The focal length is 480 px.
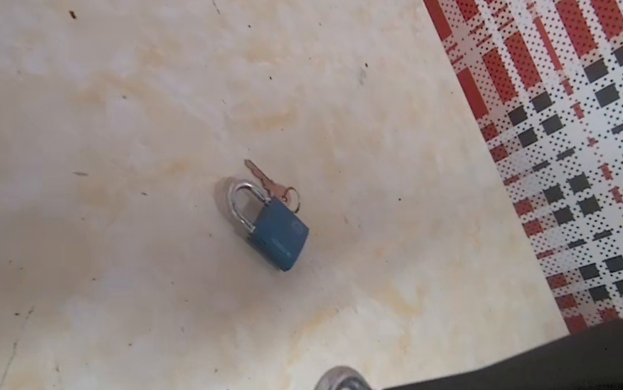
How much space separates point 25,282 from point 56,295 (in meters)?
0.014

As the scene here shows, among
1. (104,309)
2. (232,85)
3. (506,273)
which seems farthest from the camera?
(506,273)

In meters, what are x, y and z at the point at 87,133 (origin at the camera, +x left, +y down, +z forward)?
(0.125, -0.030, 0.279)

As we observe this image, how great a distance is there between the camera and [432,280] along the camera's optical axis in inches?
17.29

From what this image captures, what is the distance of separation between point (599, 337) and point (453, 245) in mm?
358

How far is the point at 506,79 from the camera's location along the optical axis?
0.652 m

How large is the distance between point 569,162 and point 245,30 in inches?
17.86

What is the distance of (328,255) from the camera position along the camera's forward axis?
1.195 feet

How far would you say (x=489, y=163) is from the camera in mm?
603

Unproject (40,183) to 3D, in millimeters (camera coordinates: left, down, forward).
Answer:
(138, -4, 252)

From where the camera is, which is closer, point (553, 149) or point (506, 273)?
point (506, 273)

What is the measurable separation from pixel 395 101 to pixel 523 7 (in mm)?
250

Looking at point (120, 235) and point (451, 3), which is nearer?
point (120, 235)

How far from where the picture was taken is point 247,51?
389mm

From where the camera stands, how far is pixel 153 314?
261mm

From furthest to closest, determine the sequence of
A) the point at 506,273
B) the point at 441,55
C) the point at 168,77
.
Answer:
the point at 441,55 → the point at 506,273 → the point at 168,77

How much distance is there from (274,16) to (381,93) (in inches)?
5.11

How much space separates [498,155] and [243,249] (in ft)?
1.590

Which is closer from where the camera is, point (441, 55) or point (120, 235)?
point (120, 235)

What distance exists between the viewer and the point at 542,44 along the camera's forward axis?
2.021 ft

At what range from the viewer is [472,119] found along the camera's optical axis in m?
0.610

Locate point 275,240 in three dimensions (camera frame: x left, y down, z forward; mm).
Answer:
(23, 29, 318)

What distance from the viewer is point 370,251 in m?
0.396
